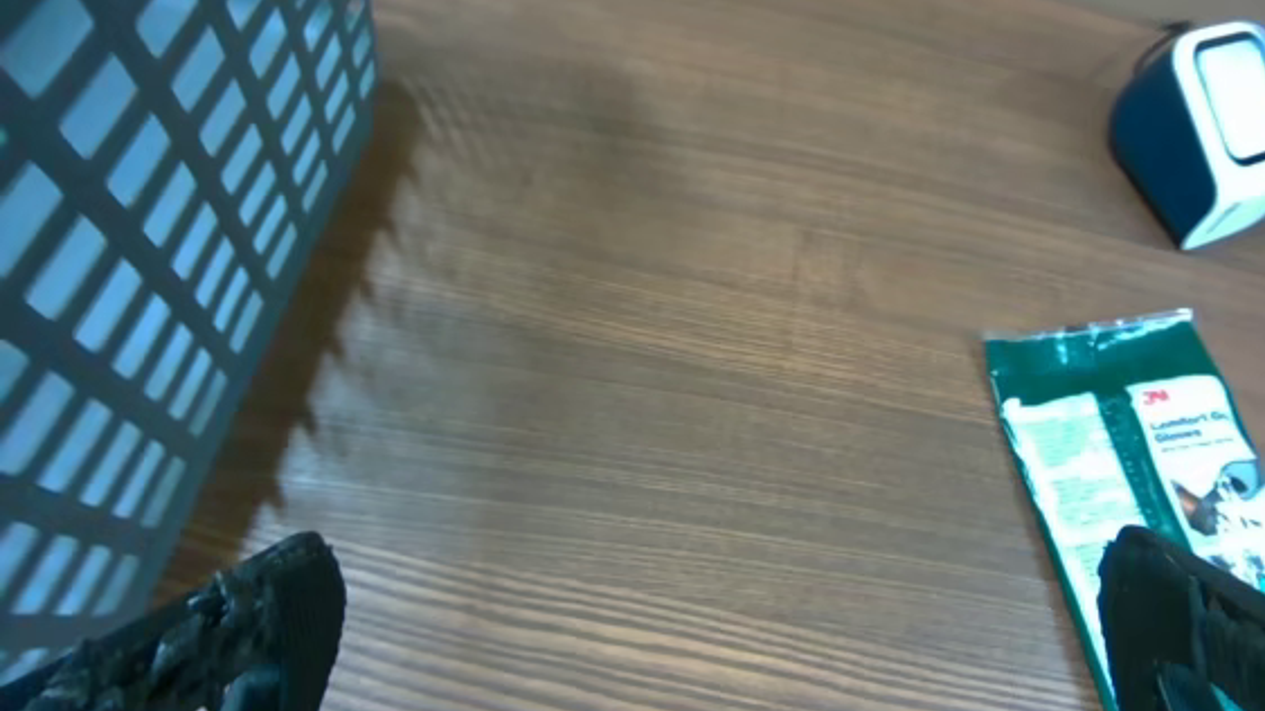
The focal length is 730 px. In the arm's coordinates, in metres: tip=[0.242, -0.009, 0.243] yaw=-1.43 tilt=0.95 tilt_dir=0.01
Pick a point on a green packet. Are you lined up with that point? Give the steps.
Green packet: pixel (1122, 424)
Spot straight below the gripper: (611, 657)
Gap right in the image: about 0.269 m
Gap up in the image: about 0.118 m
Image right, in the arm's axes = (cos(yaw), sin(yaw)) = (cos(-1.43), sin(-1.43)) = (0.140, -0.990)
Image up, in the arm's axes = (-sin(yaw), cos(yaw)) = (0.990, 0.140)
Move = gap right * image right + gap up * image up = 0.269 * (0.140, -0.990) + 0.118 * (0.990, 0.140) = (0.154, -0.250) m
Goal = tip + move = (0.242, -0.009) + (0.154, -0.250) = (0.396, -0.259) m
Distance to move = sqrt(0.154^2 + (-0.250)^2) = 0.294 m
Lined up (within 0.02 m)? 0.294 >= 0.02, so no
